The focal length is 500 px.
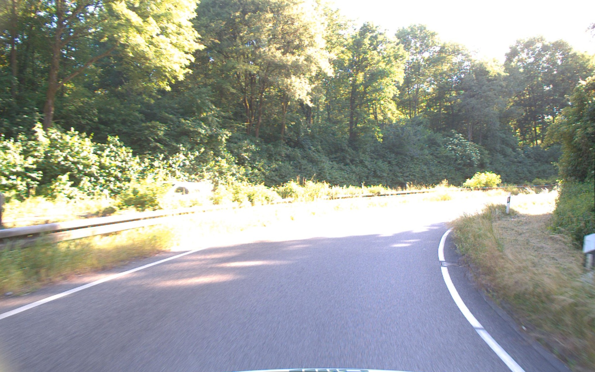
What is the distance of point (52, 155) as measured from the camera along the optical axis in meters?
25.0

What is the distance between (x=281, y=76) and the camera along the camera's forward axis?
38.7 m

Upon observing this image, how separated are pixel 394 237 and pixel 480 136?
195ft

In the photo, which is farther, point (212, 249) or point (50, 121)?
point (50, 121)

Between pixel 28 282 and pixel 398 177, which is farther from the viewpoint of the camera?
pixel 398 177

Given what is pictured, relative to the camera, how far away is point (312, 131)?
4707cm

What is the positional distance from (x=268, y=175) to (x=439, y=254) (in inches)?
1099

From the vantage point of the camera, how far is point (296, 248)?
11523 millimetres

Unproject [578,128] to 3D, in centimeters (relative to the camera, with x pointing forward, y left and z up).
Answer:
(2441, -1346, 253)

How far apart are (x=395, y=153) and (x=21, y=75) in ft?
117

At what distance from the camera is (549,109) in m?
79.7

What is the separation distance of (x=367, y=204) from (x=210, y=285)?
20.0 metres

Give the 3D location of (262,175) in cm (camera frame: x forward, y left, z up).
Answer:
(3794, 305, 52)

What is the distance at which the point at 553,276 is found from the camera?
5.55m

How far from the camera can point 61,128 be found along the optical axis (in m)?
26.2

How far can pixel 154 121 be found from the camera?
32.9m

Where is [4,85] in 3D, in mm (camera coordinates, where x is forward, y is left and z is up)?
(26278, 15660, 4863)

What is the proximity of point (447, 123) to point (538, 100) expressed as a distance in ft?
57.6

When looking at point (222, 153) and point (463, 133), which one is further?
point (463, 133)

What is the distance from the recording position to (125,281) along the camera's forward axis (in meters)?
7.24

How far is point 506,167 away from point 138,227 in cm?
6465

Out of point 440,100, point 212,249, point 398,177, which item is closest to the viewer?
point 212,249

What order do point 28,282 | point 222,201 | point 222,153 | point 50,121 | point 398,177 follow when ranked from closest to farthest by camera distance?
point 28,282 → point 222,201 → point 50,121 → point 222,153 → point 398,177
